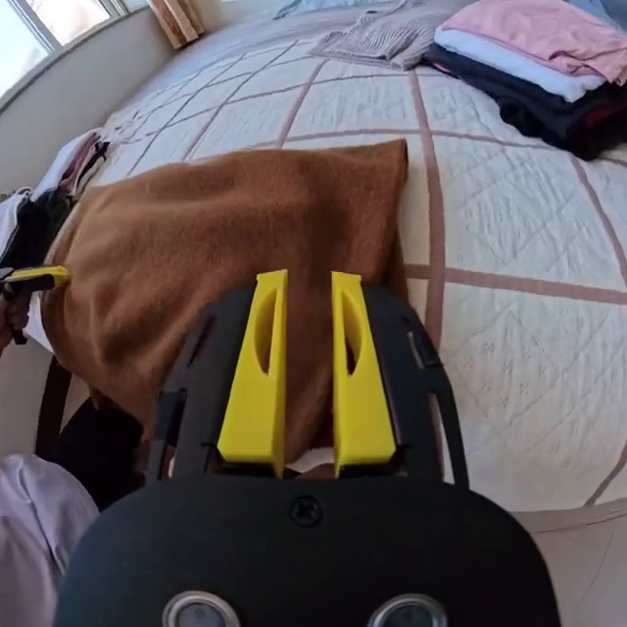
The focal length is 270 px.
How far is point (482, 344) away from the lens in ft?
0.511

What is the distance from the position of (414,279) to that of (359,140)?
184 mm

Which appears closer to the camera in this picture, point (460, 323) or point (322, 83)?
point (460, 323)

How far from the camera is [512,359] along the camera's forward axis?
0.478ft

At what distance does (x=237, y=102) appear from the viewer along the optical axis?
0.396 meters

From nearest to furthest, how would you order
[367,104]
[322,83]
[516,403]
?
[516,403] < [367,104] < [322,83]

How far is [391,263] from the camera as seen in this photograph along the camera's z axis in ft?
0.634

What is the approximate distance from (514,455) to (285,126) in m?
0.426

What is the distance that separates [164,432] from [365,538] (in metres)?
0.055

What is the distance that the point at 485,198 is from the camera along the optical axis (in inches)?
7.50

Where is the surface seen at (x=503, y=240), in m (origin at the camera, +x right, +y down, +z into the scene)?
(0.149, -0.057, 0.173)

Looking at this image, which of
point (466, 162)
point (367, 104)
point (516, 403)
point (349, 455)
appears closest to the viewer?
point (349, 455)

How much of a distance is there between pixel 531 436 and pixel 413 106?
37.2 centimetres

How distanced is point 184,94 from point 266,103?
437mm

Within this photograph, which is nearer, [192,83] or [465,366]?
[465,366]

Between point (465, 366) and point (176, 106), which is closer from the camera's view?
point (465, 366)

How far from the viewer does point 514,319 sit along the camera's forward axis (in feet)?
0.501

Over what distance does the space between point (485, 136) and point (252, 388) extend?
335mm

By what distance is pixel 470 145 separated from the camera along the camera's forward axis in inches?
8.68

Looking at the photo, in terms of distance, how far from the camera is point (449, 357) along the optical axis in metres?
0.161

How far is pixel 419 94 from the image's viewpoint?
0.275 meters

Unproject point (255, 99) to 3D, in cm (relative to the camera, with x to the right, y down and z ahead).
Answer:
(-10.4, -38.2, 38.0)

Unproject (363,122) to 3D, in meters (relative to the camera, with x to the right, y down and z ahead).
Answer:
(0.061, -0.231, 0.272)
